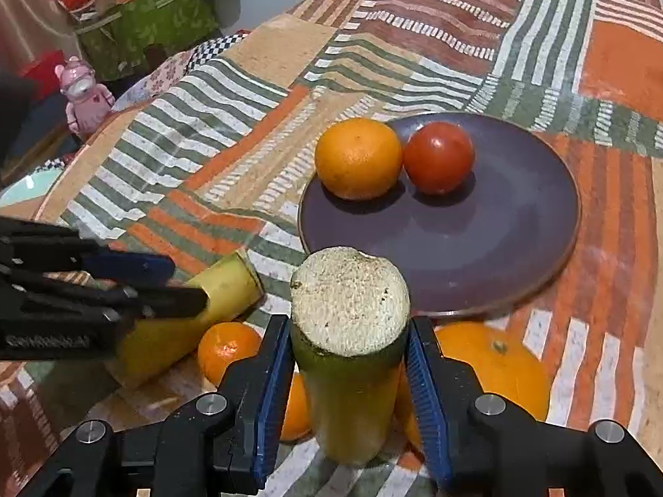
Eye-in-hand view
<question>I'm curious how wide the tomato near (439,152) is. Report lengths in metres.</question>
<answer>Close to 0.050 m.</answer>
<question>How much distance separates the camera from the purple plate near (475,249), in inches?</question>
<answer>9.7 in.</answer>
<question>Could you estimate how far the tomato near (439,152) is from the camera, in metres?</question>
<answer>About 0.258 m from the camera.</answer>
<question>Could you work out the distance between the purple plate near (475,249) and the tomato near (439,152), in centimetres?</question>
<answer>It comes to 6.7 cm.</answer>
